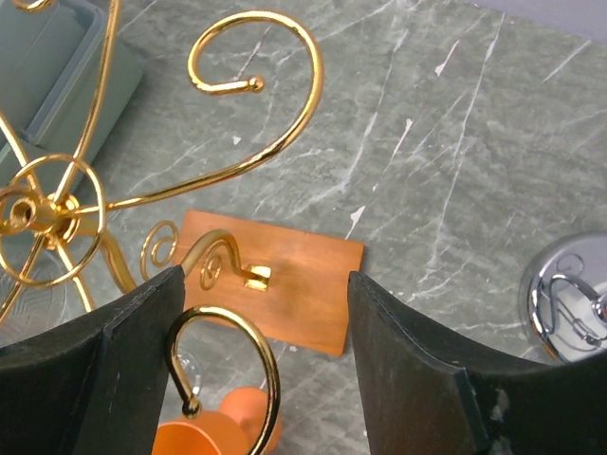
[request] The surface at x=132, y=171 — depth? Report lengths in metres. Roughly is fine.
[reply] Approx. 0.53 metres
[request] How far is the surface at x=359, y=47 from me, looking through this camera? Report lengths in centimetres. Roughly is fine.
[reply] Approx. 50 centimetres
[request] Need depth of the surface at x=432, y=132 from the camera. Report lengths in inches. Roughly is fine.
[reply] Approx. 18 inches
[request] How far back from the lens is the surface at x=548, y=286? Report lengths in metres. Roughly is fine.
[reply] Approx. 0.40 metres
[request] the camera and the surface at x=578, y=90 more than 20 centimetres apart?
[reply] Yes
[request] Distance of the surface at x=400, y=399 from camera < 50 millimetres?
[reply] No
